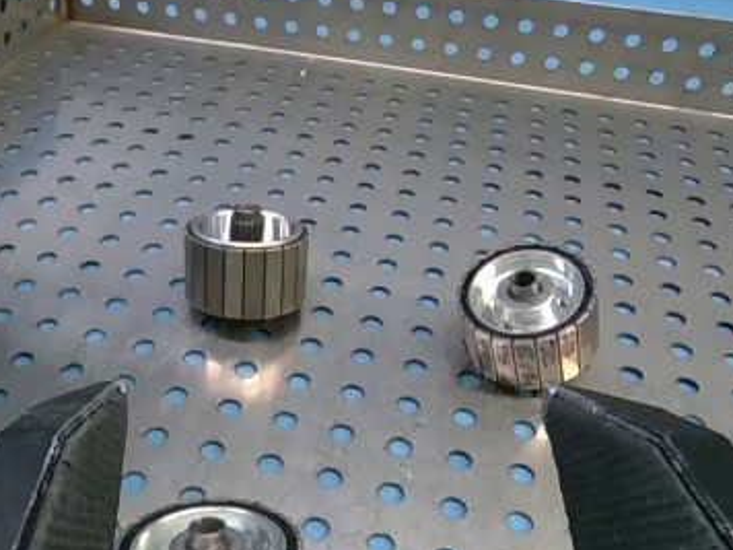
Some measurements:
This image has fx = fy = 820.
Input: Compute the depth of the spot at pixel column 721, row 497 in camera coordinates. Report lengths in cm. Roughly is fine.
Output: Depth: 8cm.
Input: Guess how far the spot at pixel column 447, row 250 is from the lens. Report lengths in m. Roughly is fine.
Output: I'd say 0.29m.
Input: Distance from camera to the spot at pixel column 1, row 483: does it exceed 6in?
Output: nope
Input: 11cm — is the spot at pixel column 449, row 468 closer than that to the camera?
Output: nope
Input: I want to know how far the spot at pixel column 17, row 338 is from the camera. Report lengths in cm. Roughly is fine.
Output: I'd estimate 23cm.
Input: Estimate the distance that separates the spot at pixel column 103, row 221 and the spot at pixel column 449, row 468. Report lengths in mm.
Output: My estimate is 150mm.
